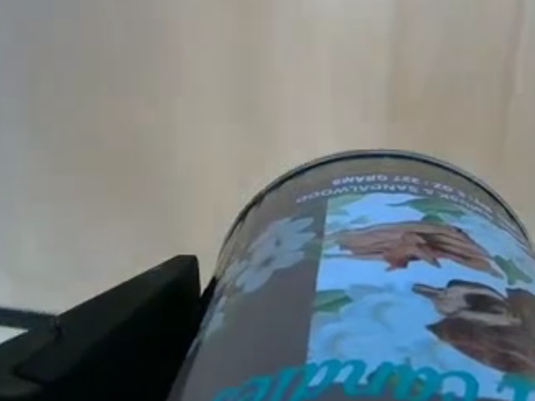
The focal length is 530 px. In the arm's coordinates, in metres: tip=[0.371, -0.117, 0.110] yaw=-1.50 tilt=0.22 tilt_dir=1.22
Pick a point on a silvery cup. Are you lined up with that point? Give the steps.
Silvery cup: pixel (409, 318)
Spot straight below the gripper: (404, 164)
Gap right in the image ~ 0.009 m
Gap up in the image ~ 0.014 m, ignoring height (the point only appears below the landing spot because of the viewpoint)
Image right, in the arm's axes = (cos(yaw), sin(yaw)) = (cos(-1.50), sin(-1.50)) = (0.071, -0.997)
Image up, in the arm's axes = (-sin(yaw), cos(yaw)) = (0.997, 0.071)
Move = gap right * image right + gap up * image up = 0.009 * (0.071, -0.997) + 0.014 * (0.997, 0.071) = (0.015, -0.008) m
Target = tip + move = (0.371, -0.117) + (0.015, -0.008) = (0.386, -0.125) m
Distance to move = sqrt(0.015**2 + (-0.008)**2) = 0.017 m
Lined up (within 0.02 m)? 0.017 < 0.02, so yes
